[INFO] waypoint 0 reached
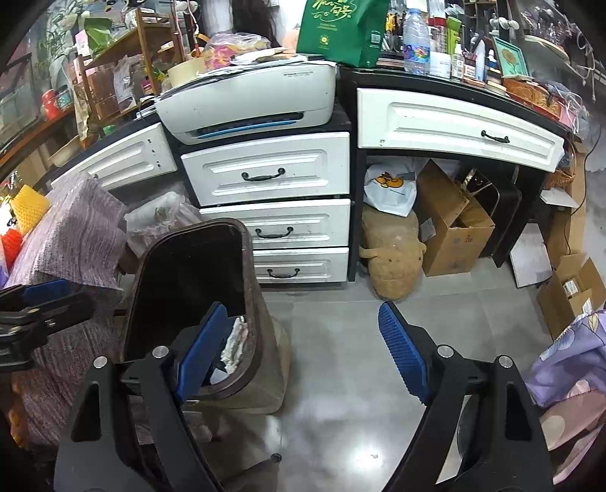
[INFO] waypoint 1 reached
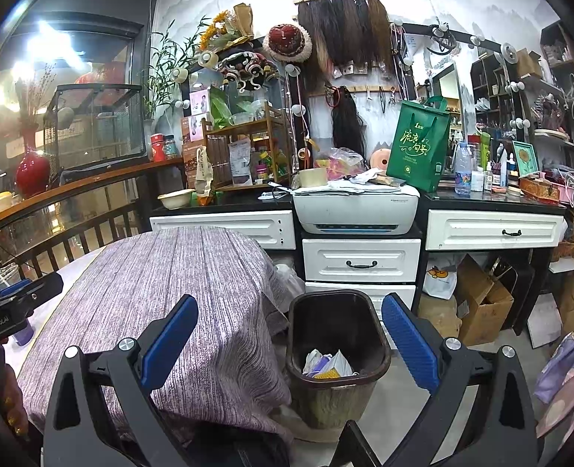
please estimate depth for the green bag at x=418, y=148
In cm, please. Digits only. 66.9
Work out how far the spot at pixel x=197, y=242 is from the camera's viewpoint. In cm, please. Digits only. 61.8
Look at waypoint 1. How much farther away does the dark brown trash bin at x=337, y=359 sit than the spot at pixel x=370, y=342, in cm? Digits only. 8.9
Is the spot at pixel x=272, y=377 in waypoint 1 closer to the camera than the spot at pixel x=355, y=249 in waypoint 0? yes
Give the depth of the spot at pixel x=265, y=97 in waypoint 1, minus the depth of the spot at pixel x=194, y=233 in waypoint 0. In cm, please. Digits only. 63.2
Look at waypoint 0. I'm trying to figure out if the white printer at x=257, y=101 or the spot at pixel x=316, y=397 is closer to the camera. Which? white printer at x=257, y=101
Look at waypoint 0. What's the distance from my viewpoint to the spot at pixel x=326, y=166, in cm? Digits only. 54.5
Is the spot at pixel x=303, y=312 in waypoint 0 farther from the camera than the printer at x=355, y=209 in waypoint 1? yes
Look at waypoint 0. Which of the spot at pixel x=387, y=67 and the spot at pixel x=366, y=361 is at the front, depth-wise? spot at pixel x=387, y=67
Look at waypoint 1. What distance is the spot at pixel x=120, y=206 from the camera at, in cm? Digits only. 141.6
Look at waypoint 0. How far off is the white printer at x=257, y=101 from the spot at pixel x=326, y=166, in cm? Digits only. 22.9
